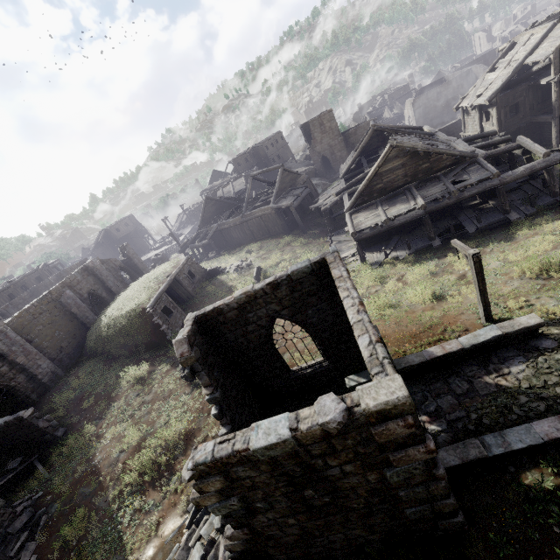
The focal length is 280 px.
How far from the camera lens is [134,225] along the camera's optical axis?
68.2 m

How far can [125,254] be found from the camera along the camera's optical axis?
1236 inches

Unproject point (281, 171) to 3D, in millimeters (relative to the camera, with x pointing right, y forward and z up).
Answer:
(146, 31172, 12030)

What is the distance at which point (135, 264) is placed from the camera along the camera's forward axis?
31.1 m

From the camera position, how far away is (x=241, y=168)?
59812 millimetres

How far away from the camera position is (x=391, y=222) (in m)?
18.4

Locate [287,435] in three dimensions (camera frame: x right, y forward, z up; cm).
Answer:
(12, 456, -253)

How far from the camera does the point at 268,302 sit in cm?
994

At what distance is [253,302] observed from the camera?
32.6ft

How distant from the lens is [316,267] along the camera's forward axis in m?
9.30

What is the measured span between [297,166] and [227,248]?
2877cm

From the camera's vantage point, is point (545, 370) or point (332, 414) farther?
point (545, 370)

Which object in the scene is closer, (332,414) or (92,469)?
(332,414)

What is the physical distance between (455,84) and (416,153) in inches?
1818

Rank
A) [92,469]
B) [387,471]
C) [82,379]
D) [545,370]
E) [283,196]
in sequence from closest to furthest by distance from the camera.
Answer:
1. [387,471]
2. [545,370]
3. [92,469]
4. [82,379]
5. [283,196]

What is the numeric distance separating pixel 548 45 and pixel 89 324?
41.1m

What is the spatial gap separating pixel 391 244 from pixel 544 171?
889 cm

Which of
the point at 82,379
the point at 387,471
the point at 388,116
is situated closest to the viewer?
the point at 387,471

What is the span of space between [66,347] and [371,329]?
77.4ft

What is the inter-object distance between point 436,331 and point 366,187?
11.6 m

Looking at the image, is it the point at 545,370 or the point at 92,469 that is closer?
the point at 545,370

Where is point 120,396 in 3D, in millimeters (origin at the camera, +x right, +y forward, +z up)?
(-9161, 16062, -6701)

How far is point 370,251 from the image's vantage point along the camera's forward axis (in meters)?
21.1
